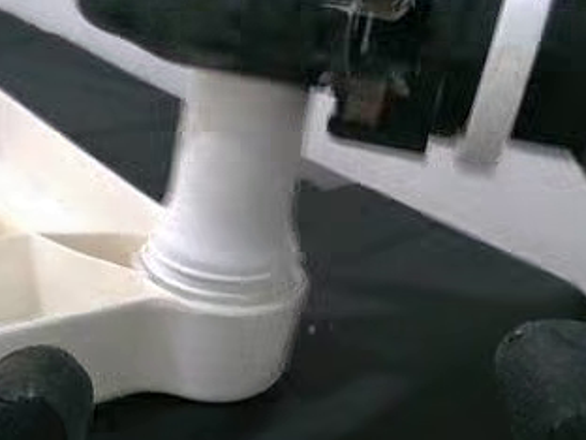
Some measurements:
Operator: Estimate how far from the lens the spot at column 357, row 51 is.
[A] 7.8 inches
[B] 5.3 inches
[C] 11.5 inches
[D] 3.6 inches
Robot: A
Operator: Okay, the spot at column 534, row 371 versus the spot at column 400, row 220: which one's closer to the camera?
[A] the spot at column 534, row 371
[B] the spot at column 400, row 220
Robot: A
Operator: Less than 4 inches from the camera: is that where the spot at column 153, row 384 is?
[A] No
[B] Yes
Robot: A
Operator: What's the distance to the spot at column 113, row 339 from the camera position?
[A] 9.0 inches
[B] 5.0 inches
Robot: A
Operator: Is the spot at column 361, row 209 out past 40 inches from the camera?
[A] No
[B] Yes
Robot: A
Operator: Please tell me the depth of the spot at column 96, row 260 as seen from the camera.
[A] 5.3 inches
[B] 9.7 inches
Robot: B
